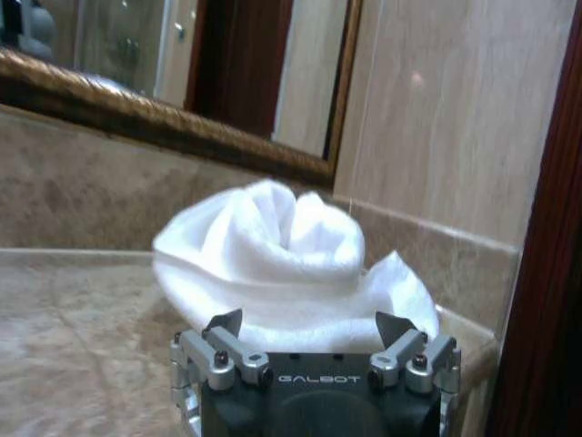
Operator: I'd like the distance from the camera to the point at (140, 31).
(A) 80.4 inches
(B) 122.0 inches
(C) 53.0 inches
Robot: A
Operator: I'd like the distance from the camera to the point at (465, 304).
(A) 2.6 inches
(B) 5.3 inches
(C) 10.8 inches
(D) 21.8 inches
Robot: D
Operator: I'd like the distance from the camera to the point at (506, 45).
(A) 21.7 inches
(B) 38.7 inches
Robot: A
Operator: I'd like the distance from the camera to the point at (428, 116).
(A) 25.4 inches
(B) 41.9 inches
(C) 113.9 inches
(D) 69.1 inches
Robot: A
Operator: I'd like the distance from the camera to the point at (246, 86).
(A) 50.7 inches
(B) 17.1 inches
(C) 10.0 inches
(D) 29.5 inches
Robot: A
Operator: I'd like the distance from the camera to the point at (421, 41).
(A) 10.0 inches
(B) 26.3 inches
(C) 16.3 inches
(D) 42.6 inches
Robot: B
